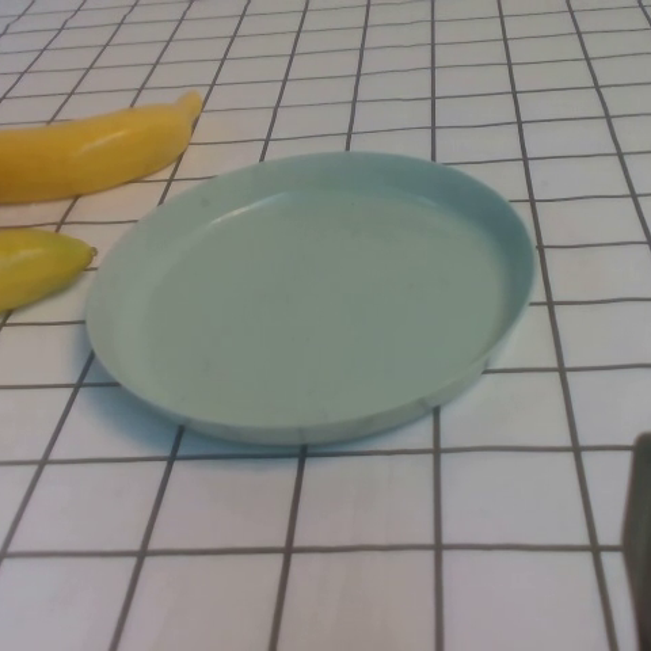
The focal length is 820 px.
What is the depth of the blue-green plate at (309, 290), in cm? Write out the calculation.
Physical size ≈ 18.8 cm
Edges: (87, 326), (534, 273)
Size in the image = sqrt((534 - 87)^2 + (326 - 273)^2) = 450 px
Distance = focal length * physical size / size in the image = 820 * 18.8 / 450 = 34.3 cm
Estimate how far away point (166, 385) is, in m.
0.333
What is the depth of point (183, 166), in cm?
48.1
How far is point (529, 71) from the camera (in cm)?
53.6
